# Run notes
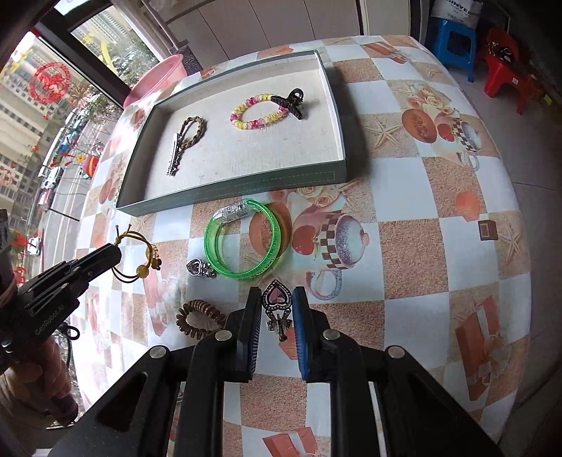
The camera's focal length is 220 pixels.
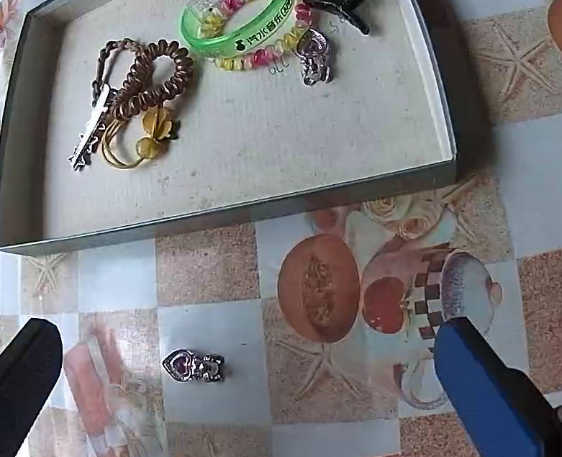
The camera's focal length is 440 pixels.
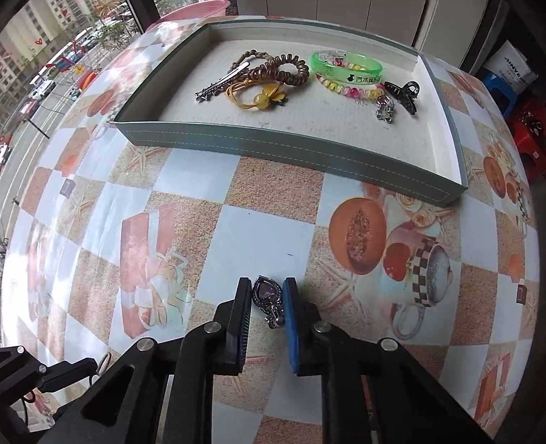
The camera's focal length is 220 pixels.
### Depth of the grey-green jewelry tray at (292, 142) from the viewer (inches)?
5.1 in

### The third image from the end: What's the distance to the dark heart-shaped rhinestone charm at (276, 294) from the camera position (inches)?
5.0 in

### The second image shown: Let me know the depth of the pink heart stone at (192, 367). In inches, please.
8.8 in

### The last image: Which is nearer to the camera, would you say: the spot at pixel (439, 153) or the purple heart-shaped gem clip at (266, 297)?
the purple heart-shaped gem clip at (266, 297)

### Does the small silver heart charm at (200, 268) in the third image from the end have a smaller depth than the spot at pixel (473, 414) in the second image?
no

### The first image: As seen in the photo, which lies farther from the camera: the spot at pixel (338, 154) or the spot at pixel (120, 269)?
the spot at pixel (120, 269)

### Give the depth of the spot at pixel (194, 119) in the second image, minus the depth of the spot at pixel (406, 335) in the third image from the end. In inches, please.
4.4 in

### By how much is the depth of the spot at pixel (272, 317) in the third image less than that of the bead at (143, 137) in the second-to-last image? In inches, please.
5.7 in

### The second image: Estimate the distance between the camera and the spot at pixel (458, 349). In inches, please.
3.9 in

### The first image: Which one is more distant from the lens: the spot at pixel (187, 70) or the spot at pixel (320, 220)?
the spot at pixel (187, 70)

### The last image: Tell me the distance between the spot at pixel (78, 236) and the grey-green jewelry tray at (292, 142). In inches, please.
8.0 in

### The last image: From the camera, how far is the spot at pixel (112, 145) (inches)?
7.0 in

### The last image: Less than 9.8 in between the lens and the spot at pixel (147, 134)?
yes

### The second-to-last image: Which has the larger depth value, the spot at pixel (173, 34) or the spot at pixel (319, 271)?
the spot at pixel (173, 34)

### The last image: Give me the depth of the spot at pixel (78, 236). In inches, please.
5.7 in

